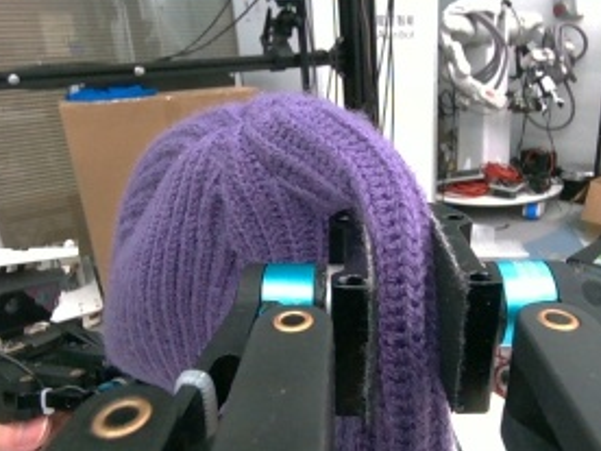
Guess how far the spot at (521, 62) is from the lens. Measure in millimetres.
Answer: About 2761 mm
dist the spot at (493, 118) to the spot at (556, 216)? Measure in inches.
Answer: About 27.7 in
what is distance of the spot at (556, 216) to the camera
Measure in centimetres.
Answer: About 268.7 cm
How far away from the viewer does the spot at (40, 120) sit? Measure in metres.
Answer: About 2.447 m
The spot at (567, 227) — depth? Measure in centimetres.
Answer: About 253.1 cm
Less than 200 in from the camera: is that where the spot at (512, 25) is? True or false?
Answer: True
